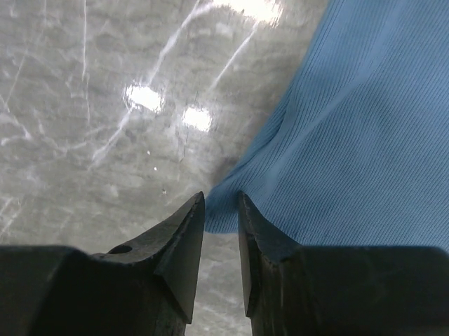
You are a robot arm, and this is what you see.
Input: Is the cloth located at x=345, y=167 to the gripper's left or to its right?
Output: Right.
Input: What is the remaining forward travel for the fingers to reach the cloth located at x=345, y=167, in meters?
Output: 0.011 m.
